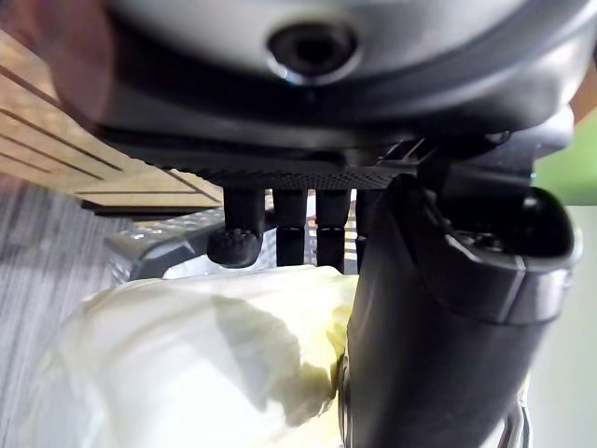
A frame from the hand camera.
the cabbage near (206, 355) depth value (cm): 8.2
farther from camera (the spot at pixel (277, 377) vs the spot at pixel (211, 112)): spot at pixel (277, 377)
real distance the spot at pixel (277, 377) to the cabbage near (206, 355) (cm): 2.2
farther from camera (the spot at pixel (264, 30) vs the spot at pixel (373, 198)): spot at pixel (373, 198)
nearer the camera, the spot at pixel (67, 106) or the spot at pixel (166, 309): spot at pixel (67, 106)
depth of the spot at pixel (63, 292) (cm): 74.9
